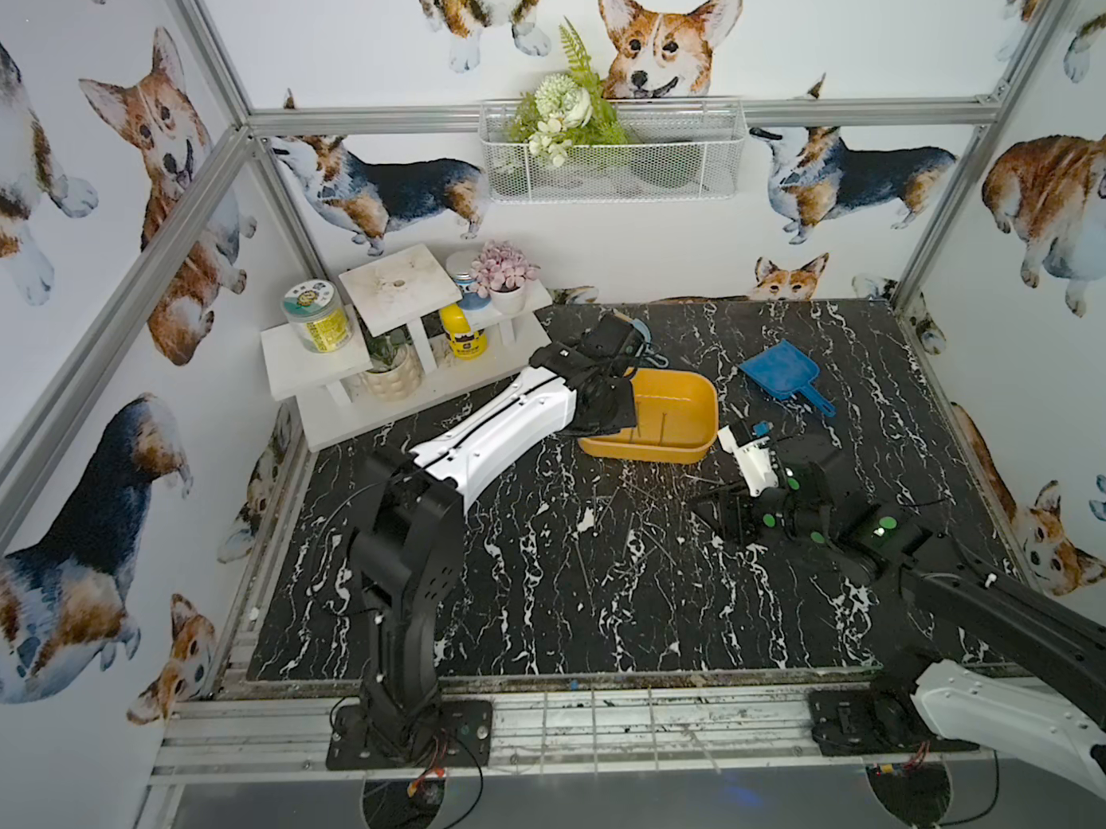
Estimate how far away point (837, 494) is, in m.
0.610
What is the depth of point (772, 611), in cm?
85.1
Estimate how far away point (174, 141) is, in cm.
79.6
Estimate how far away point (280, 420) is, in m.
1.052
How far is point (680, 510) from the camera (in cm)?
95.3
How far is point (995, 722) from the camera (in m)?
0.559
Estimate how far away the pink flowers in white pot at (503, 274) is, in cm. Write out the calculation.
Physical size ≈ 9.4 cm
Opposite edges: (486, 298), (520, 251)
Apparent size = sqrt((520 - 486)^2 + (298 - 251)^2) = 58 px
Focal length ≈ 600 px
Depth = focal length * physical size / apparent size = 600 * 9.4 / 58 = 97.2 cm
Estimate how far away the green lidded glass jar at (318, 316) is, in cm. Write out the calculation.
Physical size ≈ 12.3 cm
Opposite edges: (300, 280), (336, 352)
Apparent size = sqrt((336 - 300)^2 + (352 - 280)^2) = 80 px
Depth = focal length * physical size / apparent size = 600 * 12.3 / 80 = 92.2 cm
